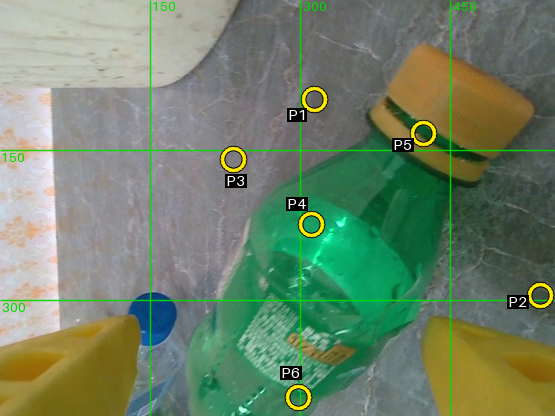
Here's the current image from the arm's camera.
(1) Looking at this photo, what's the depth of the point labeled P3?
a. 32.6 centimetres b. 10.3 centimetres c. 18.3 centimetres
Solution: c.
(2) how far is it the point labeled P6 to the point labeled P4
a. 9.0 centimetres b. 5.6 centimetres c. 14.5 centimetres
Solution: b.
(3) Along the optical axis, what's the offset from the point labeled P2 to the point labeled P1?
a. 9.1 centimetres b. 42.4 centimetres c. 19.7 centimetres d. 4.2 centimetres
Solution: d.
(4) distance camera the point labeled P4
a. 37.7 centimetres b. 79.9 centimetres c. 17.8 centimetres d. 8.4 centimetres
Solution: d.
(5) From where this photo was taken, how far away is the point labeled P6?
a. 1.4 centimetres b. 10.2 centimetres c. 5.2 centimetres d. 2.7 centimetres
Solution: b.
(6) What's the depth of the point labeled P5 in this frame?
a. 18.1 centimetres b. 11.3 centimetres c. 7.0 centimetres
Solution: c.
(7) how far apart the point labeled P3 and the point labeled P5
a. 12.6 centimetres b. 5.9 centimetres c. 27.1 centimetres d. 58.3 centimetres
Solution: a.
